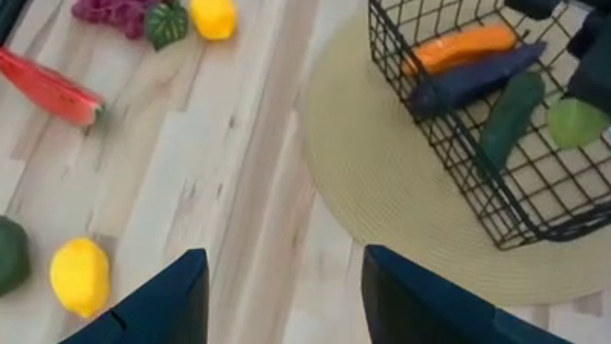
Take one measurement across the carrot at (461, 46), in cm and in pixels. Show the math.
Physical size ≈ 10.4 cm
Edge pixels: (420, 61), (512, 30)
Size in the image = sqrt((512 - 420)^2 + (61 - 30)^2) = 97 px
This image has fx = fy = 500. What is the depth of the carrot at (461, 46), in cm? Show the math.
Depth = focal length * physical size / size in the image = 500 * 10.4 / 97 = 53.6 cm
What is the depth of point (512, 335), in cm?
6.6
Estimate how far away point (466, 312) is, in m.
0.07
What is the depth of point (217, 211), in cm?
49.5
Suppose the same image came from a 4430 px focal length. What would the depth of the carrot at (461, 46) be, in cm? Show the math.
Depth = focal length * physical size / size in the image = 4430 * 10.4 / 97 = 475.0 cm
